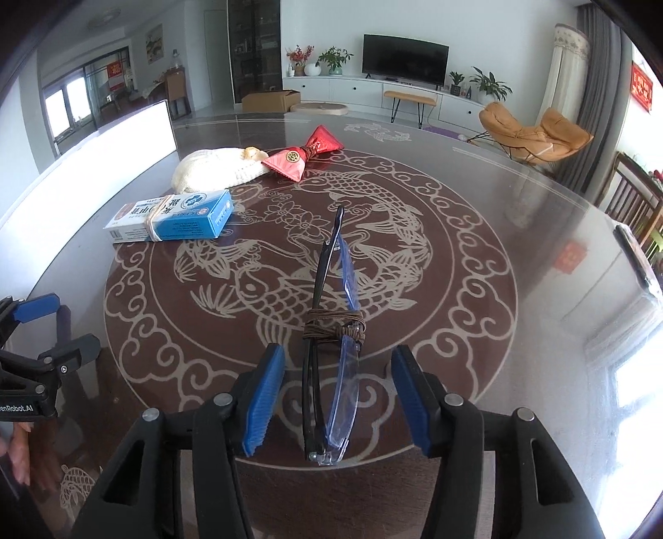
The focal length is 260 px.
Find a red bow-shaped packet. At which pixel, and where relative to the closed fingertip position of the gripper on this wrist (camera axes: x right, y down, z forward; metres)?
[305, 158], offset (-0.033, -0.168, 0.111)

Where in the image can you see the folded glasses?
[327,332]

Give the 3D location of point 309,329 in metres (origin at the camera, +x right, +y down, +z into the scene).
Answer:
(-0.014, 0.022, 0.127)

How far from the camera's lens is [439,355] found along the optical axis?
4.99 inches

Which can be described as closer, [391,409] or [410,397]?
[410,397]

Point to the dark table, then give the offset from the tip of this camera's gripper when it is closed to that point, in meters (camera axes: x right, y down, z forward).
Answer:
(518, 207), offset (0.215, -0.129, 0.107)

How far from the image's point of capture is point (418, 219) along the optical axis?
0.201 meters

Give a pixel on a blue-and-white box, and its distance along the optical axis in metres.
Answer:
(174, 217), 0.165 metres

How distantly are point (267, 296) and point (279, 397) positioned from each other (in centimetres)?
6.1

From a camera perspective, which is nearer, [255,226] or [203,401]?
[203,401]

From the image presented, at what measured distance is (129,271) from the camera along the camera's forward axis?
16.0 cm

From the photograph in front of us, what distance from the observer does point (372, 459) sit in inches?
3.70

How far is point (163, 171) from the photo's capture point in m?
0.281

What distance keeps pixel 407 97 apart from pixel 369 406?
8.256ft

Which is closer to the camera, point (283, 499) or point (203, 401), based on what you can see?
point (283, 499)

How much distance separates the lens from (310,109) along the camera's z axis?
208.4 centimetres

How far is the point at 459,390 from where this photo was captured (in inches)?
4.47

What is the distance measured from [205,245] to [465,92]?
284.1cm

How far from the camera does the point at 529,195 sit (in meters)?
0.263

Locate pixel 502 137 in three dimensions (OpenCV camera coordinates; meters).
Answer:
(1.102, -0.975, 1.213)

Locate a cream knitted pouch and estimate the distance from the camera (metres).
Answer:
(207,170), 0.194 metres

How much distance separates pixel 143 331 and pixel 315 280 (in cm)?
11.9
